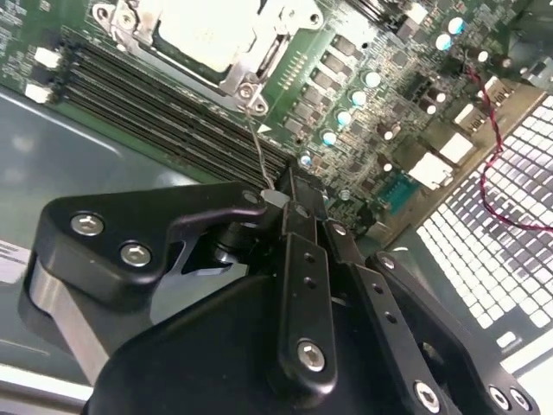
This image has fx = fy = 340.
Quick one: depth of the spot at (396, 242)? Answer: 226 mm.
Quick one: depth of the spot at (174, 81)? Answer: 194 mm.
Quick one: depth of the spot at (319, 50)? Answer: 191 mm.
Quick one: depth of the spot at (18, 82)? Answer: 190 mm.
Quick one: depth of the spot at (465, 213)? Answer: 189 mm.
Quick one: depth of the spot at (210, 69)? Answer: 188 mm.
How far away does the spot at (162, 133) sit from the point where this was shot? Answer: 209 mm.
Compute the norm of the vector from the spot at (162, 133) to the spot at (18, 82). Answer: 82 mm.
